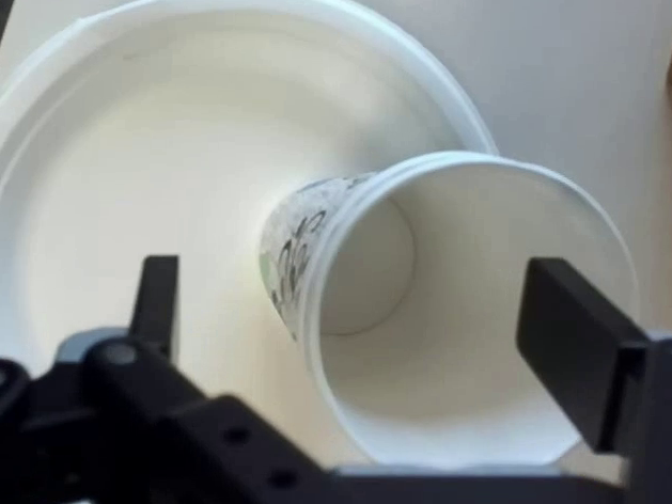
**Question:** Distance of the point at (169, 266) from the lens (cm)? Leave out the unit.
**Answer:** 15

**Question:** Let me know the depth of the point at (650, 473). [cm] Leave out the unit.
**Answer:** 10

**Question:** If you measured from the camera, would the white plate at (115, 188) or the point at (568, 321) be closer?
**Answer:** point at (568, 321)

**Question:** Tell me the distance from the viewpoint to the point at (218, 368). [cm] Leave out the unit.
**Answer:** 31

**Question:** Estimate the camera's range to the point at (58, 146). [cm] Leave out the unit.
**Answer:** 28

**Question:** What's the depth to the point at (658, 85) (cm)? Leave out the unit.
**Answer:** 36

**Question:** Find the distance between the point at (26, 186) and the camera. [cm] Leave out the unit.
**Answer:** 27

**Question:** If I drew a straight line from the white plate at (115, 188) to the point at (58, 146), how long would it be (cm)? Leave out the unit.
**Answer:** 3

